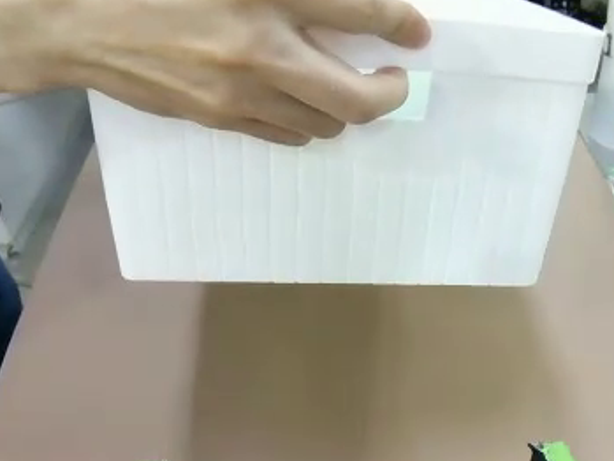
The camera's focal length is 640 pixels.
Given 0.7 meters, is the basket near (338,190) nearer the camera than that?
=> yes
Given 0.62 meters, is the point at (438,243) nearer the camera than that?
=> yes
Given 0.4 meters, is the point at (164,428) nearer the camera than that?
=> no
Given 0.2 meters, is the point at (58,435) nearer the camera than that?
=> no
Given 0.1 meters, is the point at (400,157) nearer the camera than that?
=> no
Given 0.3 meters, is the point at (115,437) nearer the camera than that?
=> no
